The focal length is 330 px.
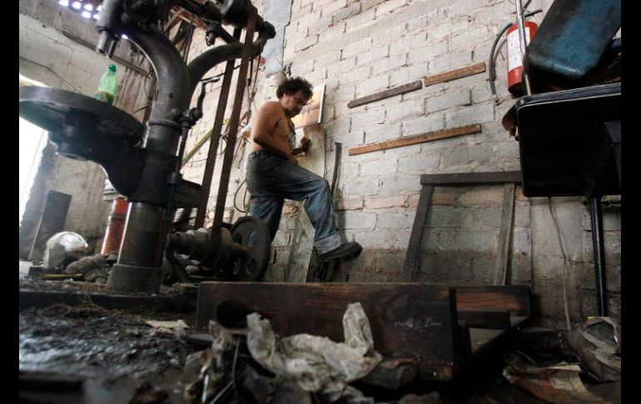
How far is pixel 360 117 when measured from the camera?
2908 millimetres

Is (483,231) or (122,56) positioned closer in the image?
(483,231)

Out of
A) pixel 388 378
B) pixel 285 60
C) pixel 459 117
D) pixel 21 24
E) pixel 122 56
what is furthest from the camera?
pixel 122 56

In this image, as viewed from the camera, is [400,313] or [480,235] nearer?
[400,313]

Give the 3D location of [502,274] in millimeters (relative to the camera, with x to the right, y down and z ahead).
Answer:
(1055, 420, 1923)

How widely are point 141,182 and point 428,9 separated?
102 inches

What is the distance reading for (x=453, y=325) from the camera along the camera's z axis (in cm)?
76

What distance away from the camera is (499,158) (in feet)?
7.08

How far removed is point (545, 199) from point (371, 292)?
5.39 feet

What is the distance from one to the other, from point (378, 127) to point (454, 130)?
2.10 ft

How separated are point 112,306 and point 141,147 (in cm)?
75

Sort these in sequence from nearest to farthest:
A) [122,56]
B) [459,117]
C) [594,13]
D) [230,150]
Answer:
[594,13], [230,150], [459,117], [122,56]

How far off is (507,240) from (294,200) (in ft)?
5.33

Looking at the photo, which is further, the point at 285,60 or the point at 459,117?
the point at 285,60

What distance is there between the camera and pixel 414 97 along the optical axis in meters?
2.63

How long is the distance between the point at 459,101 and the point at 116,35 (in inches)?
85.9

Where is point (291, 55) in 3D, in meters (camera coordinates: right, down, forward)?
(-0.31, -1.60, 3.63)

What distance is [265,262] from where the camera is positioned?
7.12 feet

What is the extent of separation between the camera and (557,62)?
43.7 inches

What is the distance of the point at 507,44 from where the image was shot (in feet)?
7.33

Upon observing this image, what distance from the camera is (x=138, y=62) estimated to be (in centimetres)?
558

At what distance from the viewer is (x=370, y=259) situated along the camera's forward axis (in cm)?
251

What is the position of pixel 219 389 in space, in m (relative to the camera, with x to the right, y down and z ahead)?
(-0.21, 0.39, 0.69)
